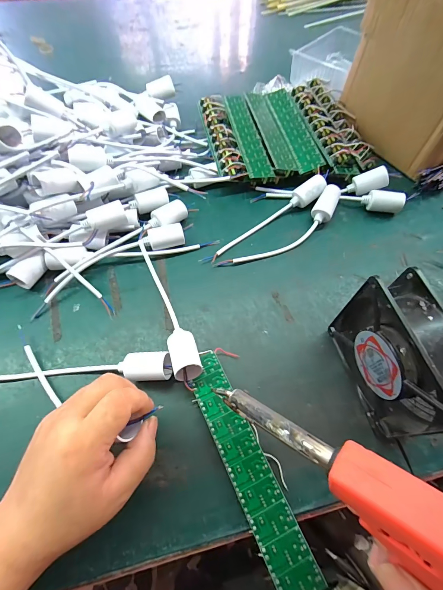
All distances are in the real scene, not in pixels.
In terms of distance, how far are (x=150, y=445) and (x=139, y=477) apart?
2.2cm

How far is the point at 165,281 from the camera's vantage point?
37.1 cm

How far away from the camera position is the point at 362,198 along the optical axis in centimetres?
42.4

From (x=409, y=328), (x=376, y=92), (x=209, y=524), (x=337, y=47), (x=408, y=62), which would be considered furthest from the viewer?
(x=337, y=47)

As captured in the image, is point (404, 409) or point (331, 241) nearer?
point (404, 409)

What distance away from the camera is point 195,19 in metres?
0.734

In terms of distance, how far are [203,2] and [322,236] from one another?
31.49 inches

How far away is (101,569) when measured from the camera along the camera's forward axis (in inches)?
9.49

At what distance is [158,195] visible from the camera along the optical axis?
40.9 centimetres

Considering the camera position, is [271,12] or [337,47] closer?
[337,47]

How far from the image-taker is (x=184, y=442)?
0.287 m

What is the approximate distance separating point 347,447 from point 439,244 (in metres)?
0.361

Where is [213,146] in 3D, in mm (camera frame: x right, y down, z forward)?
(-12, -231, 460)

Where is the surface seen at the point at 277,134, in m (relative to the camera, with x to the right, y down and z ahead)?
(0.090, -0.258, 0.475)

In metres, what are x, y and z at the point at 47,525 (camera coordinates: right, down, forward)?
(-0.108, 0.143, 0.184)

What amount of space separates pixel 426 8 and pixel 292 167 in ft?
0.715

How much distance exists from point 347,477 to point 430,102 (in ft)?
1.526

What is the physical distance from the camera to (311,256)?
0.393m

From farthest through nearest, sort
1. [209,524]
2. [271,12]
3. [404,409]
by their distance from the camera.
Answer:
[271,12] → [404,409] → [209,524]

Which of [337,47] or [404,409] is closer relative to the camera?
[404,409]

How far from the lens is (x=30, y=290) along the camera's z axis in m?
0.362

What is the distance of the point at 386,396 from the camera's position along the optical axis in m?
0.259

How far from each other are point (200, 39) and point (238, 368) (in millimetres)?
771
